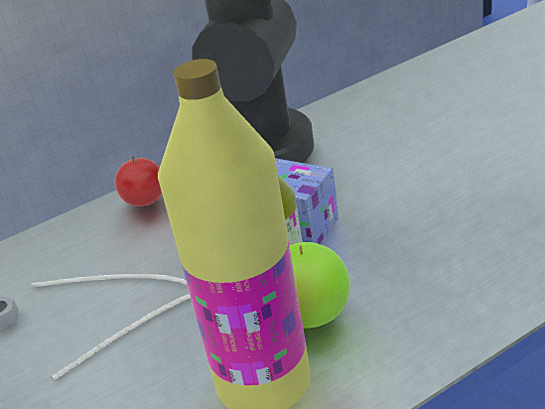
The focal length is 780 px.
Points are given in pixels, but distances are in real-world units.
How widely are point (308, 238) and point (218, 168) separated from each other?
0.316 meters

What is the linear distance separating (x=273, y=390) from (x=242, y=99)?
39.2cm

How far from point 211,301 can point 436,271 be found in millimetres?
287

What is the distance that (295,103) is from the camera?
4.828ft

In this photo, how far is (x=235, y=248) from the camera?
57.1 cm

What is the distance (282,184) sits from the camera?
2.526ft

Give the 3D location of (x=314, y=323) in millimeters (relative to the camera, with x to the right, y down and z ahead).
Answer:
(39, 110, 726)

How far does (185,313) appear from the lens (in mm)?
800

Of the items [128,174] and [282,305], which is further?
[128,174]

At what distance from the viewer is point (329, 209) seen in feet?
2.835

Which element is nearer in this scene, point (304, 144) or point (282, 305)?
point (282, 305)

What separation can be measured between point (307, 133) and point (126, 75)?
40.2cm

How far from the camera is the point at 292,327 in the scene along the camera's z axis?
2.112ft

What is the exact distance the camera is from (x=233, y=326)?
615mm

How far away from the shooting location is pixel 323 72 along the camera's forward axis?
1476mm

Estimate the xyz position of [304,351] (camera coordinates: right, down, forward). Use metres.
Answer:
(0.028, 0.128, 0.678)
